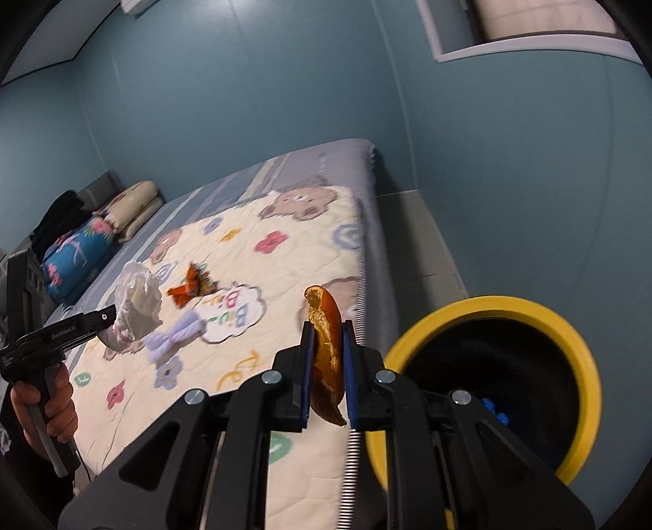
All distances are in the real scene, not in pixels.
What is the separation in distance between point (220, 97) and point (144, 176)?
107.4 cm

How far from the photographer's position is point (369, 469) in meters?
0.192

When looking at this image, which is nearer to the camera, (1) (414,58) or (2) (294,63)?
(1) (414,58)

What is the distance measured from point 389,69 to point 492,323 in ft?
5.198

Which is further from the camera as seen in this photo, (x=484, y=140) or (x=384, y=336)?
(x=484, y=140)

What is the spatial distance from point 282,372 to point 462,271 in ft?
3.355

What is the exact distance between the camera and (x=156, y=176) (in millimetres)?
1749

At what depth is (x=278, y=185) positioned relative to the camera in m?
1.047

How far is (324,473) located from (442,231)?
1230mm

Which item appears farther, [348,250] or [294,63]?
[294,63]

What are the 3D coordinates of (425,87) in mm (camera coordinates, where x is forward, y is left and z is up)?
(799, -411, 743)

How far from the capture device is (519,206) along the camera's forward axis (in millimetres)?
406

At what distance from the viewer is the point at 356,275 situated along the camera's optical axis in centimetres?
42.9

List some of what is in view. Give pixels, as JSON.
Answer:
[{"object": "bin", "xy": [570, 338]}]

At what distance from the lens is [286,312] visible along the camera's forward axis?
39.3 centimetres

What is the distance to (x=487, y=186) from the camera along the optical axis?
0.552 m

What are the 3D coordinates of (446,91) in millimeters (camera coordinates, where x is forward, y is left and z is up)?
(609, -390, 570)

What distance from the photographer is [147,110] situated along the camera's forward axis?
1355 millimetres
